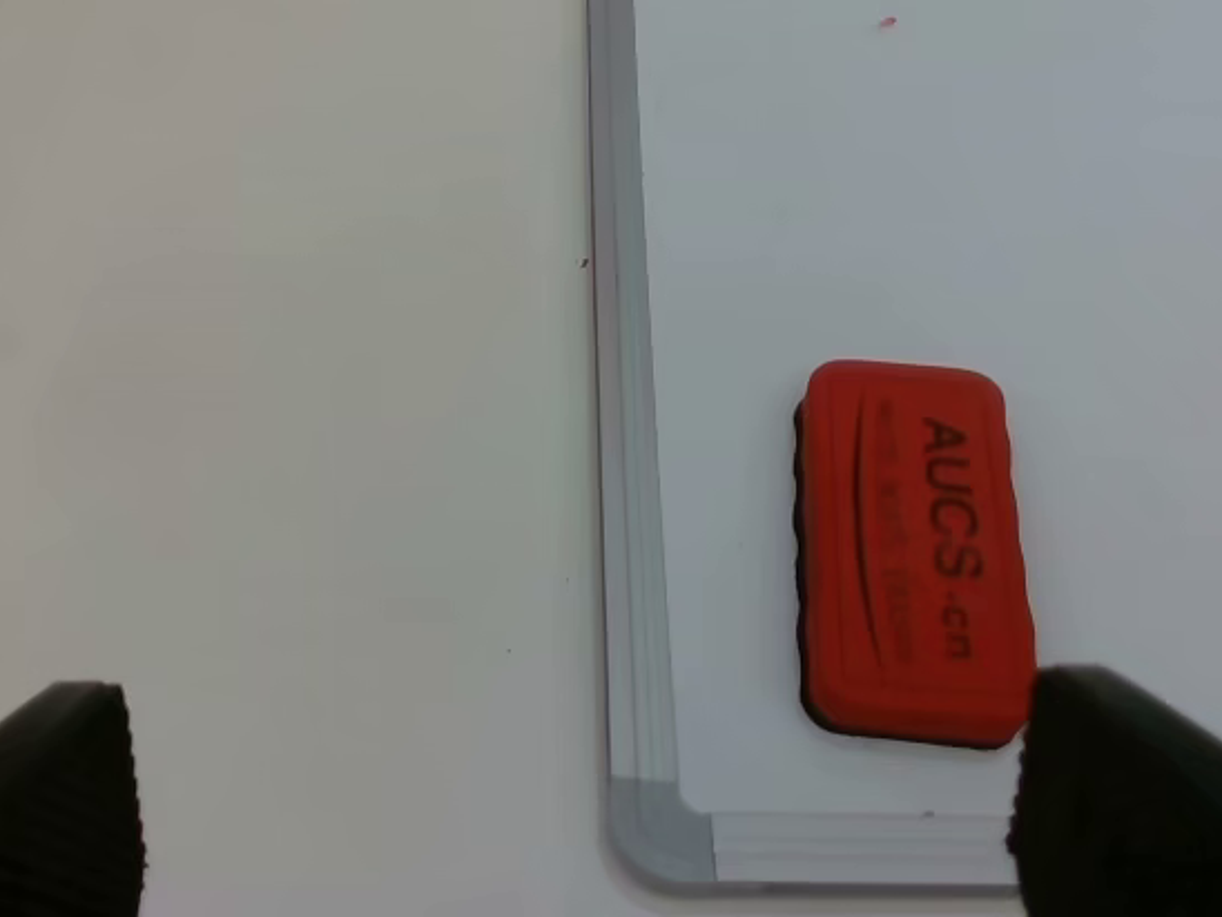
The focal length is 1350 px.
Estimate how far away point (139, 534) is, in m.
0.396
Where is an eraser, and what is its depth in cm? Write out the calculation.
Location: (922, 549)
Endpoints: (907, 364), (920, 741)
Span in pixels = sqrt((920 - 907)^2 + (741 - 364)^2) = 377 px
True span: about 11.0 cm
Distance = focal length * true span / span in pixels = 1350 * 11.0 / 377 = 39.4 cm
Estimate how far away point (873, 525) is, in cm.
37.7
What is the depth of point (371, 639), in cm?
37.9
